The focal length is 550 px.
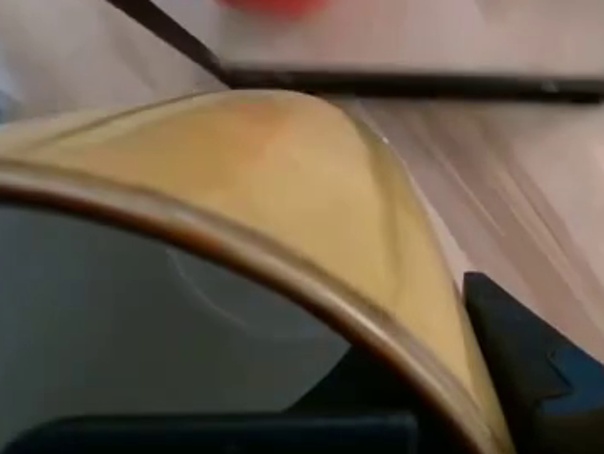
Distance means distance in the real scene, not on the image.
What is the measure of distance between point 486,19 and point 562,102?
2.69 inches

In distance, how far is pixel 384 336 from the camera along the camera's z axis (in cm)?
6.0

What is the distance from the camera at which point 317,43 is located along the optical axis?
263 mm

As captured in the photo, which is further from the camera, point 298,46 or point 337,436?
point 298,46

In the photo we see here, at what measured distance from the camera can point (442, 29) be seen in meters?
0.250

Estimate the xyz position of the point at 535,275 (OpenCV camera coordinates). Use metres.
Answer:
(0.124, 0.026, 0.277)

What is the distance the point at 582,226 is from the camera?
10.72 inches

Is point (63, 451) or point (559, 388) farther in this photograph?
point (559, 388)

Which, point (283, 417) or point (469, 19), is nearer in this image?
point (283, 417)

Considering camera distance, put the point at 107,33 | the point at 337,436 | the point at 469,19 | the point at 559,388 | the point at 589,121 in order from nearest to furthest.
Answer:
the point at 337,436 < the point at 559,388 < the point at 469,19 < the point at 589,121 < the point at 107,33

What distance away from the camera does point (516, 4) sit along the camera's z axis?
0.242 m

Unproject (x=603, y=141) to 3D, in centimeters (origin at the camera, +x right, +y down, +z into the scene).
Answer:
(16.2, -4.6, 27.1)

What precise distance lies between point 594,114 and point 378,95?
118mm

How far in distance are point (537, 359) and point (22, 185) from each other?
0.203ft

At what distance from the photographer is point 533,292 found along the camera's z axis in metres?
0.277

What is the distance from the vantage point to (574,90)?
26.1 cm

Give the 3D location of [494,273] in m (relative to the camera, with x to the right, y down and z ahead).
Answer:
(0.103, 0.025, 0.282)

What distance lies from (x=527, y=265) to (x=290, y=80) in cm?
15.8

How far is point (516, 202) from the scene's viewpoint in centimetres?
28.1

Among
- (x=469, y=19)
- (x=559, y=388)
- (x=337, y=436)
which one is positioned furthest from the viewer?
(x=469, y=19)

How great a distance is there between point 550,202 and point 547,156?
2.5 cm

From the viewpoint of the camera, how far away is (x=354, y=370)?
6.7 cm
